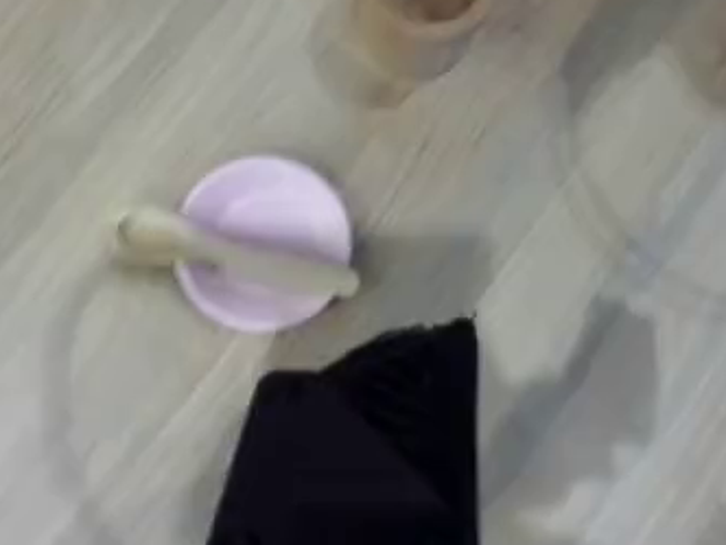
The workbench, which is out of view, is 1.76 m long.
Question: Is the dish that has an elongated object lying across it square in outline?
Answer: No, it is round.

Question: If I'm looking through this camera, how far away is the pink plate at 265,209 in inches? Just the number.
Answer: 15.1

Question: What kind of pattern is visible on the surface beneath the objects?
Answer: A streaked wood grain

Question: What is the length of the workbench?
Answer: 1.76 m

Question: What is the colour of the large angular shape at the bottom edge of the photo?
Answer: The large angular shape at the bottom edge is black.

